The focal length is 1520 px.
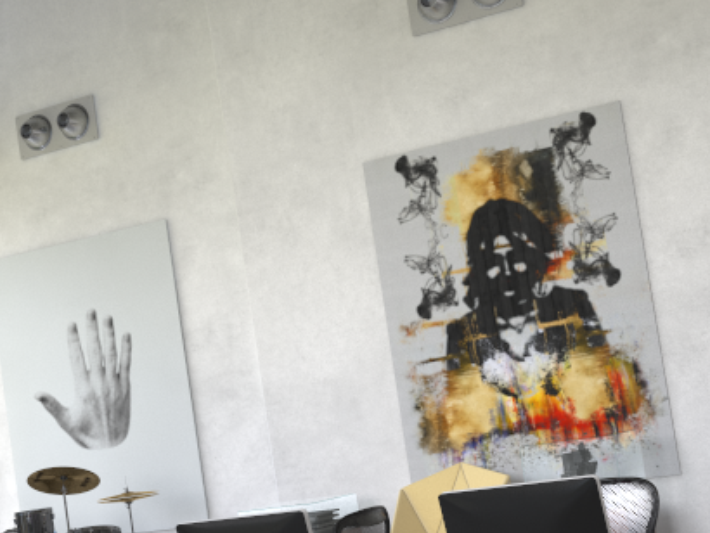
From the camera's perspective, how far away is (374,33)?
13.4m

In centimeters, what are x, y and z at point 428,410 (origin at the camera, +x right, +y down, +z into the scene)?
(63, 125, 1306)

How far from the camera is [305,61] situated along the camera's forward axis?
45.0 feet

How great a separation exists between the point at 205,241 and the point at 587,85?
4214 millimetres

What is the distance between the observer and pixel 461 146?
42.5 ft

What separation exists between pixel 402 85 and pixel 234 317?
289 cm

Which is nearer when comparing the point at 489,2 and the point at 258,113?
the point at 489,2

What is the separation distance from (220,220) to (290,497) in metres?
2.79

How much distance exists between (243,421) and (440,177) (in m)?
3.22

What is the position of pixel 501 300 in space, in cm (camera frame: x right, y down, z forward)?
(122, 29, 1276)

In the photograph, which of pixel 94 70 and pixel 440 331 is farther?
pixel 94 70

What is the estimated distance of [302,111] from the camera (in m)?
13.7

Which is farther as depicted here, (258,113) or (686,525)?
(258,113)

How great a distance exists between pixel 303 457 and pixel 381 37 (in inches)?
149

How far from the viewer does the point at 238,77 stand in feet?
46.1

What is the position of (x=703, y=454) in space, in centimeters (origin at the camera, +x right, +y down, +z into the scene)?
(272, 147, 1196)

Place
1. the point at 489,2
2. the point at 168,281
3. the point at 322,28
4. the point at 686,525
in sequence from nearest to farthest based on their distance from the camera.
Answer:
the point at 686,525
the point at 489,2
the point at 322,28
the point at 168,281

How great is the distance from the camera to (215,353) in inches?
577

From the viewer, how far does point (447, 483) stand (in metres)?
12.5

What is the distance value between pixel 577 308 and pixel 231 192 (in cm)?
384

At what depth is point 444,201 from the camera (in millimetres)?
13029

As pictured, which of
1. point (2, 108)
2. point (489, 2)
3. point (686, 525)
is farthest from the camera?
point (2, 108)

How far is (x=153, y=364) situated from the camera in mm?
14953
